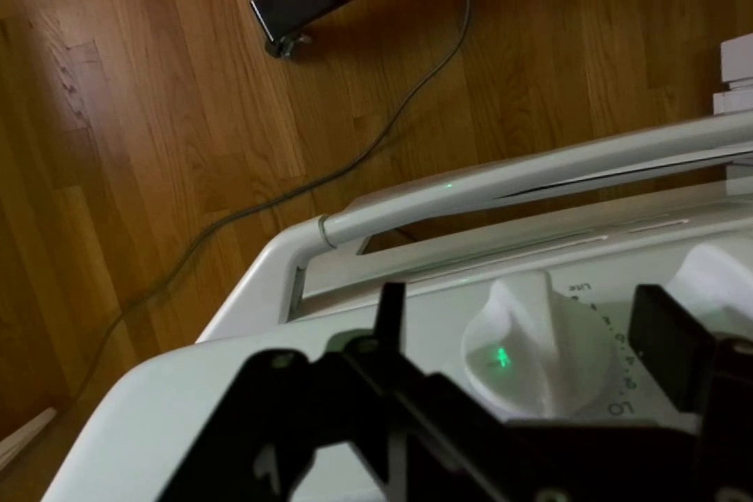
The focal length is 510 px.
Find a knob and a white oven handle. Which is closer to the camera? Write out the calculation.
Knob: at (537, 351), depth ≈ 15.4 cm
White oven handle: at (265, 295), depth ≈ 26.6 cm
Comparison: 15.4 < 26.6
Answer: knob
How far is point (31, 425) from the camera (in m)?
1.112
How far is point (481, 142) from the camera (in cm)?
102.0
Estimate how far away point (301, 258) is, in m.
0.265
